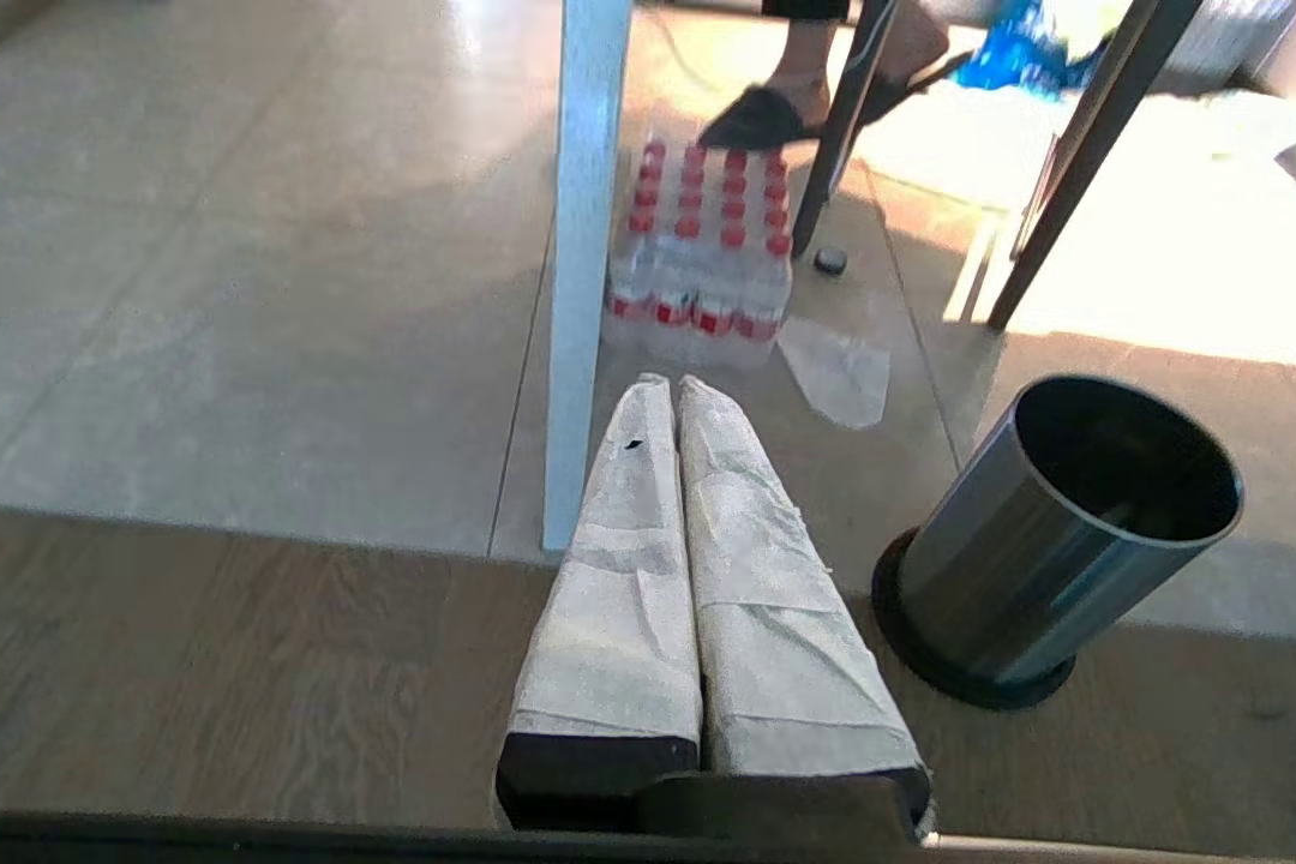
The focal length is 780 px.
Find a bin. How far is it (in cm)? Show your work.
Position in the image: (1107, 475)
Opposite edges: (904, 662), (1179, 412)
Size in pixels = √((1179 - 904)² + (662 - 412)²) = 372 px
True size ≈ 37.0 cm
Depth = focal length · true size / size in pixels = 780 · 37.0 / 372 = 77.6 cm
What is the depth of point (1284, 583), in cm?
99.2
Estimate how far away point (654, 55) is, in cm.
187.5
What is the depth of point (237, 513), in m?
0.926
